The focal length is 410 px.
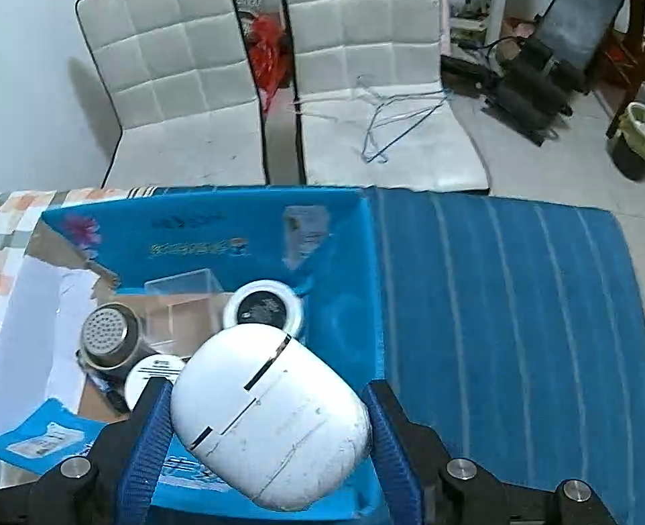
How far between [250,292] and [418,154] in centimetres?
65.0

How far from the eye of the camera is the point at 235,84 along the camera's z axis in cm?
97.7

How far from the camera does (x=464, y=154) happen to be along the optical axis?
0.894m

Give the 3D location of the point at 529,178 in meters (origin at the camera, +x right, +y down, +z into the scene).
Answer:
(0.787, -0.315, 1.398)

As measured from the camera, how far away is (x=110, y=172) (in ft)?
3.100

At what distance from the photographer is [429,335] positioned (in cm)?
38.8

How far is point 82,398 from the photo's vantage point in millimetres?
357

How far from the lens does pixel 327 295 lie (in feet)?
1.190

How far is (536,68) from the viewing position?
1.328 metres

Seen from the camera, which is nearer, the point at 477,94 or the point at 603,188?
the point at 603,188

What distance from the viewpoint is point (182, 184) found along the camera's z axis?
89.7cm

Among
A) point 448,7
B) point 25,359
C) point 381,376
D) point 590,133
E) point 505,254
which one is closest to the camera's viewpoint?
point 381,376

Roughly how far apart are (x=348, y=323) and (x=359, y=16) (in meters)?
0.851

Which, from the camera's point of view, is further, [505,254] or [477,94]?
[477,94]

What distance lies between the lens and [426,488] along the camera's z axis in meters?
0.068

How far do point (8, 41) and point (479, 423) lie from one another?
3.800 feet

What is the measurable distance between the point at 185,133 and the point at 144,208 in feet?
2.384

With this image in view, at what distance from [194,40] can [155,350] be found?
81.2 cm

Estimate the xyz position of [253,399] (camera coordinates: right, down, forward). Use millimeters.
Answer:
(-15, 30, 87)

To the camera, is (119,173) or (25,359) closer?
(25,359)

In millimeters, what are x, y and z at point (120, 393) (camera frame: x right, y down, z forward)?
(-191, 125, 346)

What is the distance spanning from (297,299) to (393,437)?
11.60 inches

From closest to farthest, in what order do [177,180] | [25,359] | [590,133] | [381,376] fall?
[381,376], [25,359], [177,180], [590,133]
